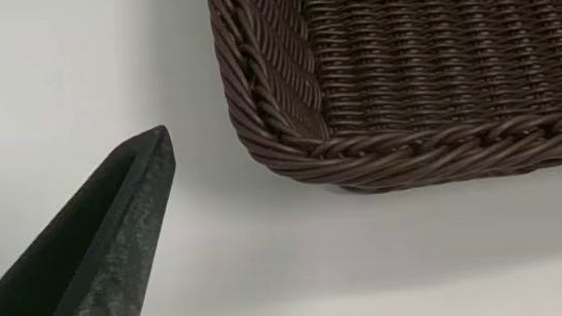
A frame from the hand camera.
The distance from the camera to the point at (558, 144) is 21.9 cm.
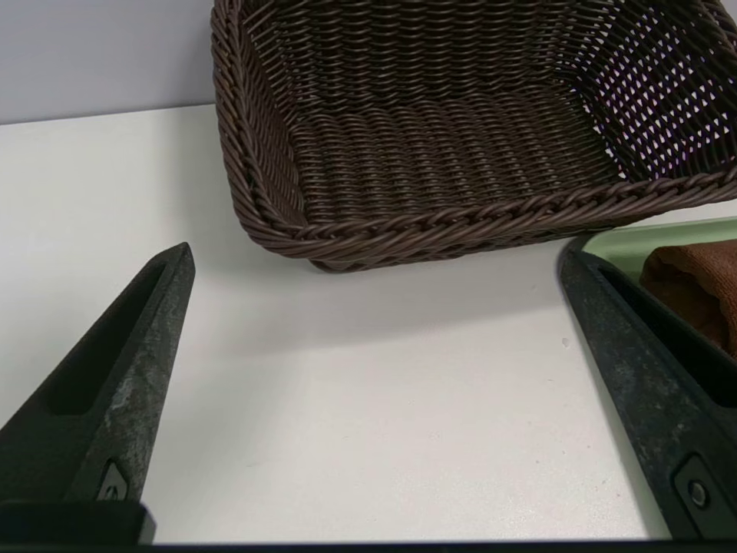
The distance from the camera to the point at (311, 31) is 32.6 cm.
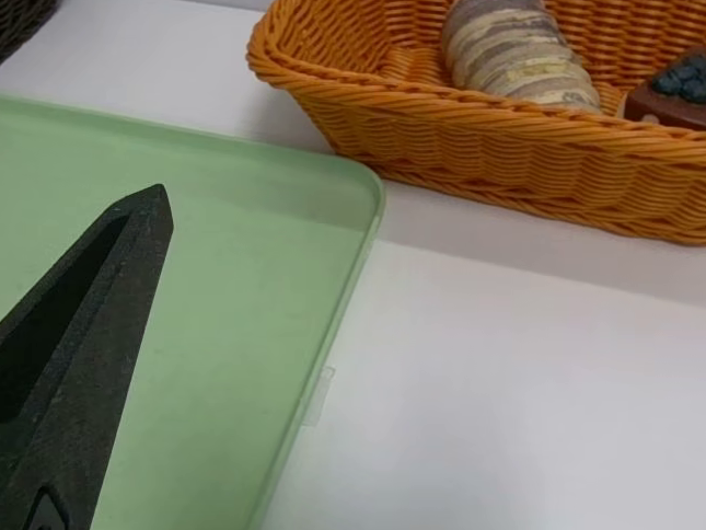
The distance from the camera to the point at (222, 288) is 36.3 cm.
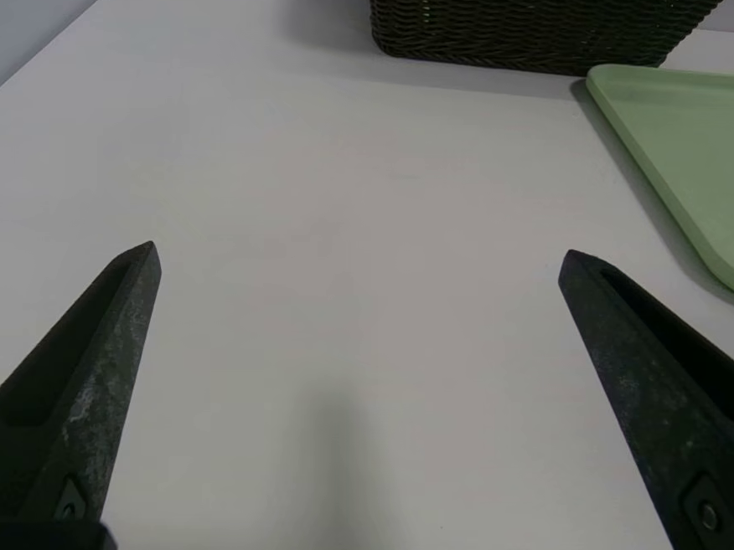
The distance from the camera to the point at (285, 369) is 21.2 cm.
